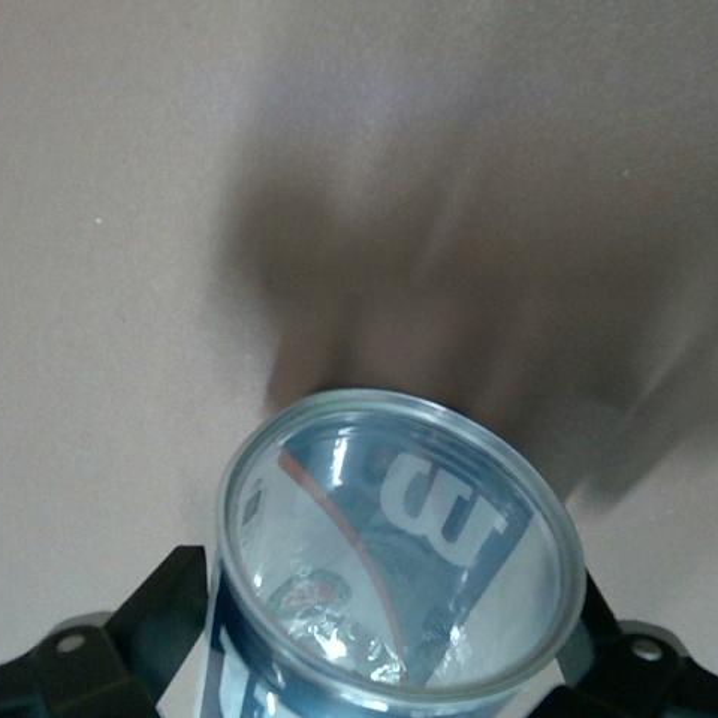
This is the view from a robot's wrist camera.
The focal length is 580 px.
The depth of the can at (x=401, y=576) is 155 mm.
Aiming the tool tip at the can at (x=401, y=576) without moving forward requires 7 mm right and 7 mm up.
